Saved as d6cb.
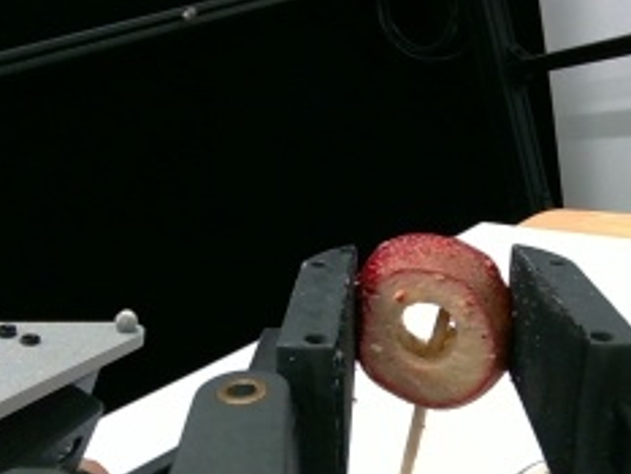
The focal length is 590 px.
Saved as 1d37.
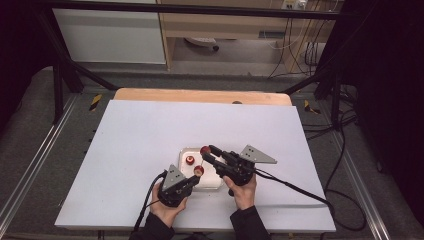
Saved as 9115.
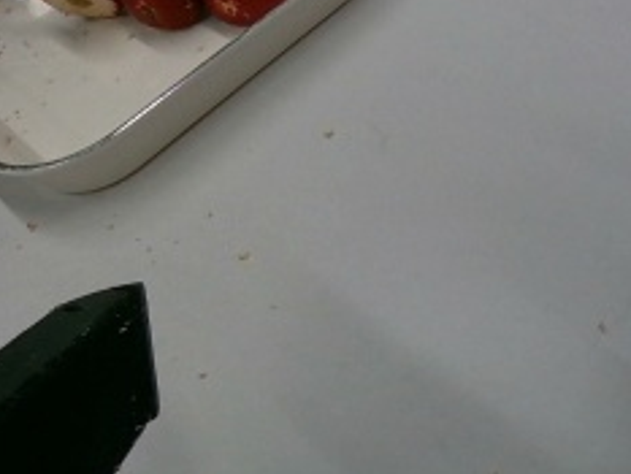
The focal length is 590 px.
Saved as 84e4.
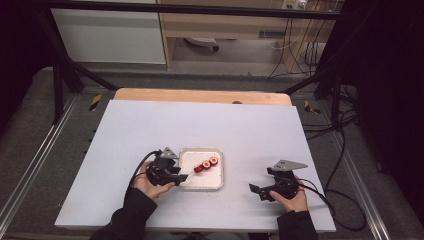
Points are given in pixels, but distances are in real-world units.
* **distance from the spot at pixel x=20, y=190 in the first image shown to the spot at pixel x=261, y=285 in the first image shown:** 0.51 metres
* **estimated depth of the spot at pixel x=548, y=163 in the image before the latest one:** 0.14 metres
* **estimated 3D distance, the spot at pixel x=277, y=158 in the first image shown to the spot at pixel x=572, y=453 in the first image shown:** 1.31 metres
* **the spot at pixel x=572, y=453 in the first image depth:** 0.07 metres
